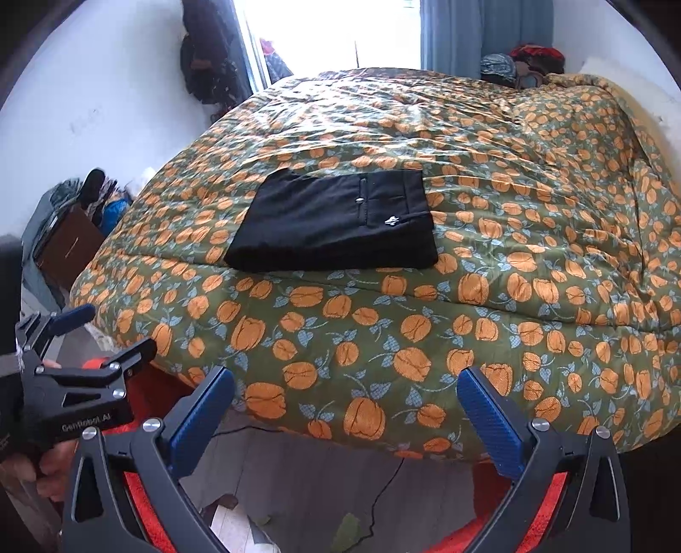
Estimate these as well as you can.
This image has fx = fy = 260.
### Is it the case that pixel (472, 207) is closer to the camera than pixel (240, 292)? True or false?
False

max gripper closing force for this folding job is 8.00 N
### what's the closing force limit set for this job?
8.00 N

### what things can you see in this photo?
bed, patterned cover, folded black garment, curtains, window, clothes, gripper jaws, cable

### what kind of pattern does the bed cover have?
it has orange fruit or flower shapes with pale leaves scattered over a dark green background.

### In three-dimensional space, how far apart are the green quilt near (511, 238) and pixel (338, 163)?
385 mm

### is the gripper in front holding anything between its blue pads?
no, nothing between them

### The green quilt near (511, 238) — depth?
370 mm

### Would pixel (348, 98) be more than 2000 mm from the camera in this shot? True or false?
False

